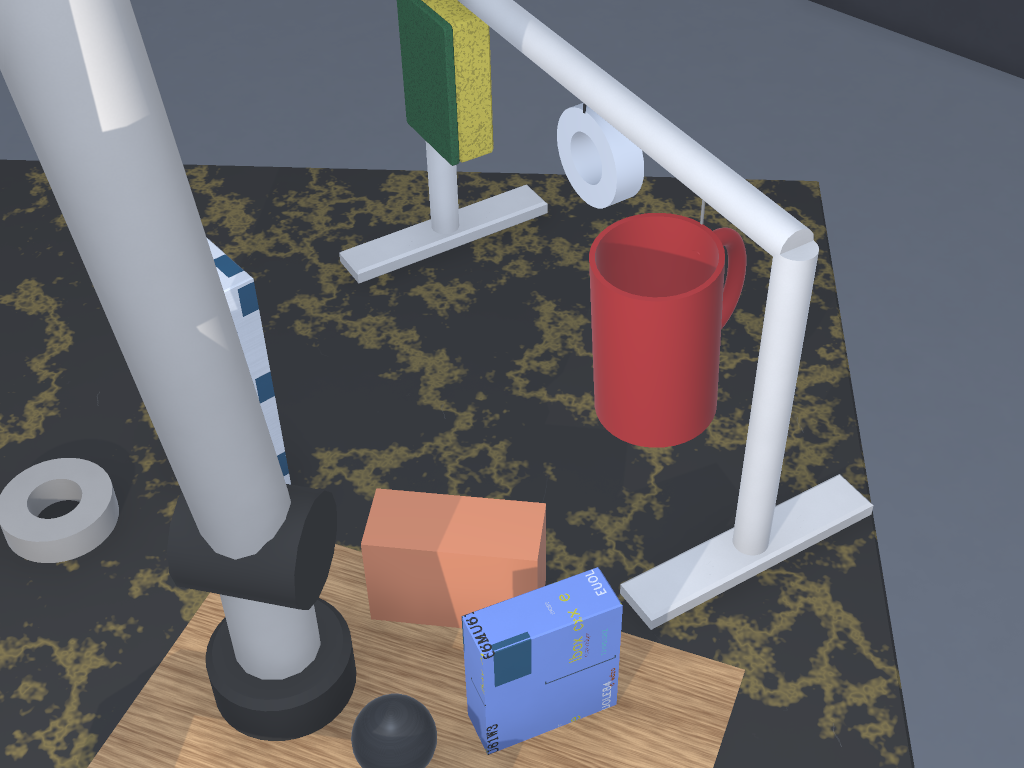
**Okay, the box at x=542, y=659 versus pixel x=706, y=555: which one's closer to the camera?
A. pixel x=706, y=555 B. the box at x=542, y=659**
B.

**Okay, pixel x=228, y=288 versus pixel x=189, y=170: which one's closer to the camera?
A. pixel x=228, y=288 B. pixel x=189, y=170**
A.

**Okay, pixel x=276, y=164 versus the mug at x=660, y=335: which one's closer to the camera?
A. the mug at x=660, y=335 B. pixel x=276, y=164**
A.

